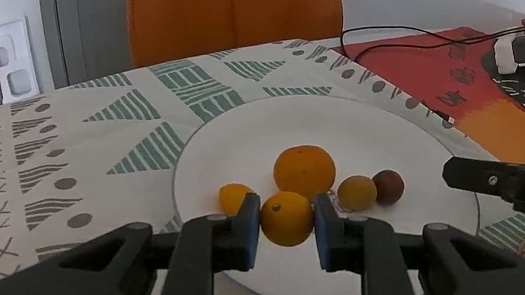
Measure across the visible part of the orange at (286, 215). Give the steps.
Physical span ≈ 2.1 cm
Edge pixels: (286, 191), (286, 246)
Span in the image = 246 - 191 = 55 px
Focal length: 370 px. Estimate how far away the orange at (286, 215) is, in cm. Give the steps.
Distance = focal length × physical span / span in the image = 370 × 2.1 / 55 = 14.1 cm
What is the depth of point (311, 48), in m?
0.509
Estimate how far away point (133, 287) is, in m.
0.071
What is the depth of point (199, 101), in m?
0.362
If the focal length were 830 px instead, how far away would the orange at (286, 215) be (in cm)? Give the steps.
Distance = focal length × physical span / span in the image = 830 × 2.1 / 55 = 31.7 cm
